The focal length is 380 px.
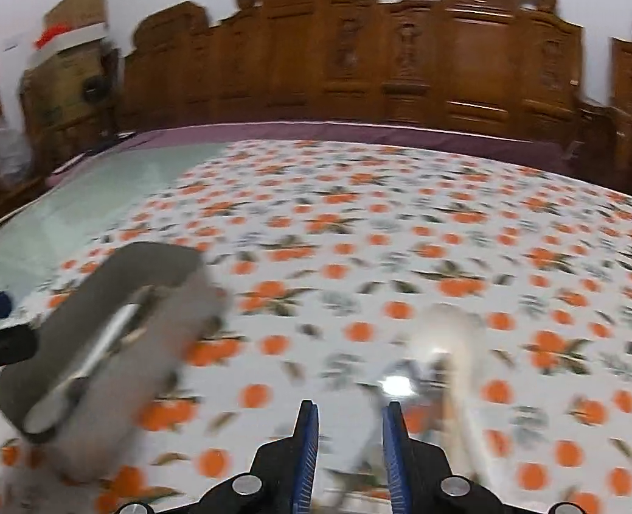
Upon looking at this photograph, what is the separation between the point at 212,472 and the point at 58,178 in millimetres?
1659

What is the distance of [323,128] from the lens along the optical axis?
4.069 feet

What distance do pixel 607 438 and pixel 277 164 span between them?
59.6 cm

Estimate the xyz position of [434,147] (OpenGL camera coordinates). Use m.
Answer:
(0.328, 0.323, -1.010)

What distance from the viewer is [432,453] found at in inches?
3.29

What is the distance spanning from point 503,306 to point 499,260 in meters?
0.07

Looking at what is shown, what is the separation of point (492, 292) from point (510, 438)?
0.15 m

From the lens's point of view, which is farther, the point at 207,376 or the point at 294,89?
the point at 294,89

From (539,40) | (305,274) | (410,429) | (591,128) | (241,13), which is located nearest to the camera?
(410,429)

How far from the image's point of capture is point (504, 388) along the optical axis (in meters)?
0.23

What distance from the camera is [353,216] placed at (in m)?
0.45

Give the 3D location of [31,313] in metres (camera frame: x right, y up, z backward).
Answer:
(-0.360, -0.051, -0.369)

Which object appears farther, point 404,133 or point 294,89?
point 294,89

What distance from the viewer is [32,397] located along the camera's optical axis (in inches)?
9.62

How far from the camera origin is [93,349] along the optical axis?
0.30 meters

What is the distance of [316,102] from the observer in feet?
4.42

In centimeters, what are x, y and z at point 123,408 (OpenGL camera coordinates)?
(-13.6, -9.7, -21.9)

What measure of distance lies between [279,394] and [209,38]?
170.0 centimetres

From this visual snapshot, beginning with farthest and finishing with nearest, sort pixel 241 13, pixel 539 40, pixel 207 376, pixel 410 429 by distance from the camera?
1. pixel 241 13
2. pixel 539 40
3. pixel 207 376
4. pixel 410 429

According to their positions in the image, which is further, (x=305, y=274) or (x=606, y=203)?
(x=606, y=203)

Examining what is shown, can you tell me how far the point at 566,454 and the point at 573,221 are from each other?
350 mm

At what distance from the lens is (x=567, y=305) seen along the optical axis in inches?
11.28

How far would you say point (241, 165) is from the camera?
0.65m
